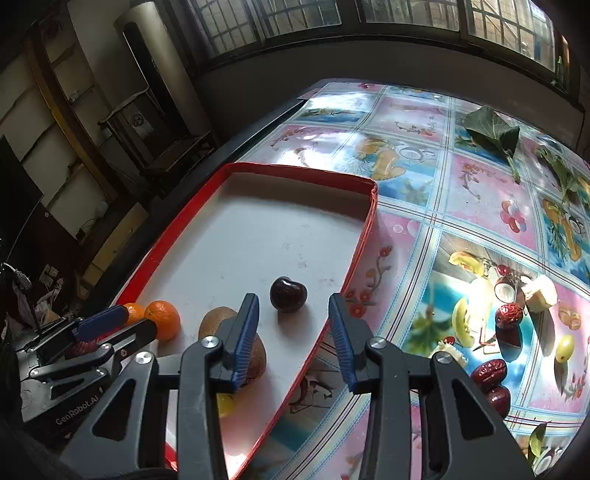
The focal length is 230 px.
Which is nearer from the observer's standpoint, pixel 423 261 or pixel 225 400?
pixel 225 400

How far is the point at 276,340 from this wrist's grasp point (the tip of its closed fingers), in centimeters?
5.1

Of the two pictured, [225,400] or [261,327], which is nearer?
[225,400]

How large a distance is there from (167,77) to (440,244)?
6.255 ft

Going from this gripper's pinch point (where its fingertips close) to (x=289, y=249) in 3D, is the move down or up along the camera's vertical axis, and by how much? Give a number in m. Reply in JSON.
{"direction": "up", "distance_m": 0.031}

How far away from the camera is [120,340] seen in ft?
0.337

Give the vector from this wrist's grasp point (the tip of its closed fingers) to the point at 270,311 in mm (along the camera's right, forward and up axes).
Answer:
(-19, 48, -19)

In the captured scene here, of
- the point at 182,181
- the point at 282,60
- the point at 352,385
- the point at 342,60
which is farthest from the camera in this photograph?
the point at 282,60

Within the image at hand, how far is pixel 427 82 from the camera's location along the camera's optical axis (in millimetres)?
758

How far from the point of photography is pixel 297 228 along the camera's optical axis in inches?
8.77

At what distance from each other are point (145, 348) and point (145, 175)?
147.3cm

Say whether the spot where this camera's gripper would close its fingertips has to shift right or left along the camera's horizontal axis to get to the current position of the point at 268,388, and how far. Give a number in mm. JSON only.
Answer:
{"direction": "left", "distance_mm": 19}

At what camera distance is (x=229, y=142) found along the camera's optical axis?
39.3 centimetres

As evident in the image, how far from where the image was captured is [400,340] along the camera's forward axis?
0.459 ft

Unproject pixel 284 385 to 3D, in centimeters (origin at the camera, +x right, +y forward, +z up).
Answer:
(-0.6, 13.9, -10.1)

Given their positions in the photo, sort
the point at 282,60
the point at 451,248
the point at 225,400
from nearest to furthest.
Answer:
the point at 225,400, the point at 451,248, the point at 282,60

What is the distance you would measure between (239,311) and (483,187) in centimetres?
28.8

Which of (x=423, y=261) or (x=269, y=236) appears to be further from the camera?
(x=269, y=236)

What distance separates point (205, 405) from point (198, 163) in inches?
57.33

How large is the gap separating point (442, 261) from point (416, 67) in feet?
3.776

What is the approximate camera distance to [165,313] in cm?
16.8

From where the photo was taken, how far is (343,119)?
1.146ft

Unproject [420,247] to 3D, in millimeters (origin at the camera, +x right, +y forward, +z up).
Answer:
(113, 177, -4)

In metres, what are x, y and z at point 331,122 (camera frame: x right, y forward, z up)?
(0.068, 0.350, 0.210)

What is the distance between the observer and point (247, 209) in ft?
0.849

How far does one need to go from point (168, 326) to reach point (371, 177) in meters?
0.262

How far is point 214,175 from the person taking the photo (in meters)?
0.276
